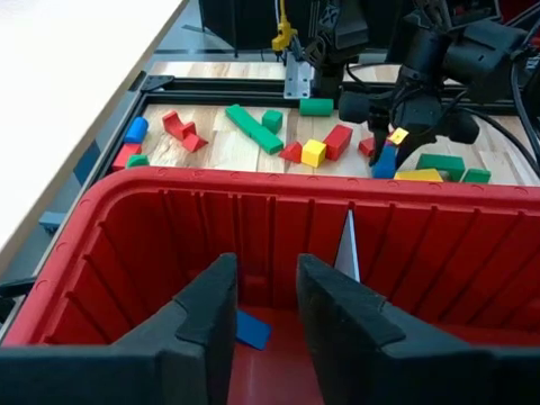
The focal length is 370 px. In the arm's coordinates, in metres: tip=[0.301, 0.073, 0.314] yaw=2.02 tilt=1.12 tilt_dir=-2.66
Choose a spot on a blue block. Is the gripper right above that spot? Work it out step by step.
Blue block: pixel (251, 330)
Where the gripper would land: below the image
Gap right in the image ≈ -0.008 m
Gap up in the image ≈ 0.119 m
Image right, in the arm's axes = (cos(yaw), sin(yaw)) = (cos(2.02), sin(2.02)) = (-0.434, 0.901)
Image up, in the arm's axes = (-sin(yaw), cos(yaw)) = (-0.901, -0.434)
Move = gap right · image right + gap up · image up = -0.008 · (-0.434, 0.901) + 0.119 · (-0.901, -0.434) = (-0.104, -0.059) m
Goal = tip + move = (0.301, 0.073) + (-0.104, -0.059) = (0.197, 0.014) m
Distance to move = √((-0.104)² + (-0.059)²) = 0.120 m
Lined up (within 0.02 m)? 0.120 ≥ 0.02, so no
